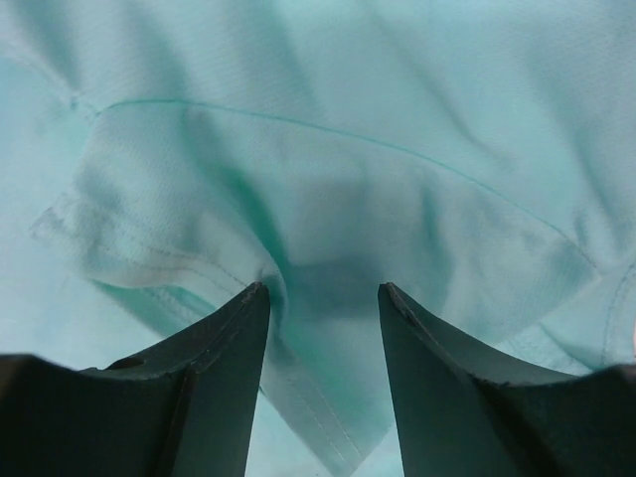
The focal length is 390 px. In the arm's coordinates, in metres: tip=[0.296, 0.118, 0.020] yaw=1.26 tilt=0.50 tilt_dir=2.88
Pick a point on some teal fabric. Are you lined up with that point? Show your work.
Teal fabric: pixel (323, 151)
Going straight down, the gripper lands at: (322, 286)
Error right in the image ≈ 0.001 m
Error up in the image ≈ 0.053 m
Image right, in the arm's axes = (cos(yaw), sin(yaw)) = (cos(1.26), sin(1.26)) = (0.306, 0.952)
Image up, in the arm's axes = (-sin(yaw), cos(yaw)) = (-0.952, 0.306)
Move = error right · image right + error up · image up = 0.001 · (0.306, 0.952) + 0.053 · (-0.952, 0.306) = (-0.050, 0.017) m
New position = tip + move = (0.296, 0.118) + (-0.050, 0.017) = (0.246, 0.135) m
Distance to move = √((-0.050)² + 0.017²) = 0.053 m
Lined up (within 0.02 m)? 0.053 ≥ 0.02, so no
